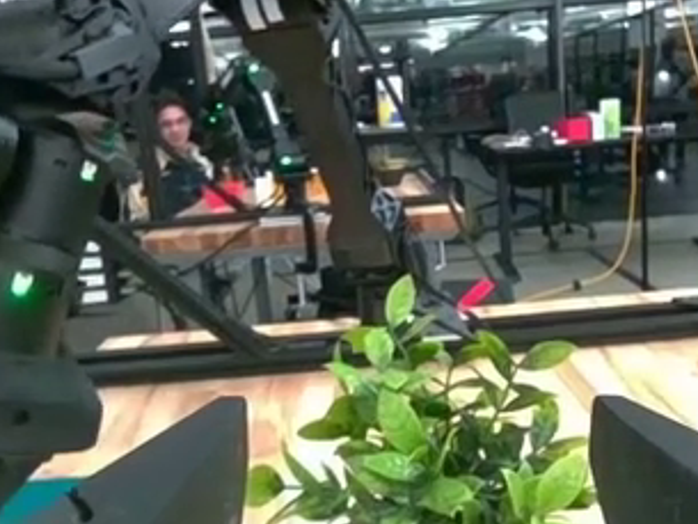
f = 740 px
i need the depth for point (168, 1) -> 433 mm
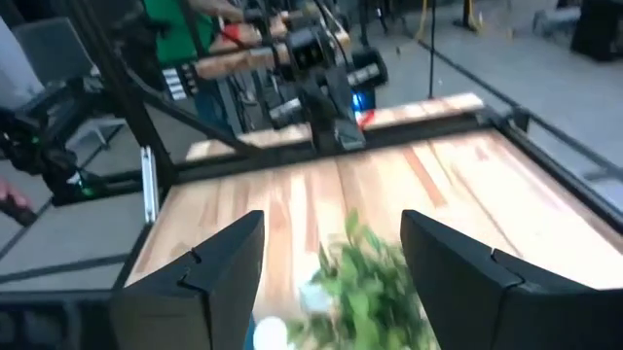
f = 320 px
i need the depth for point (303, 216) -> 564 mm
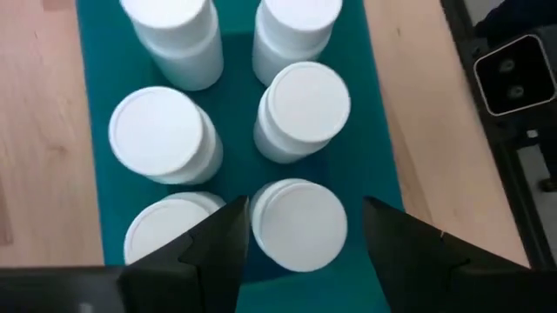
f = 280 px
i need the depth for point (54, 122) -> 170 mm
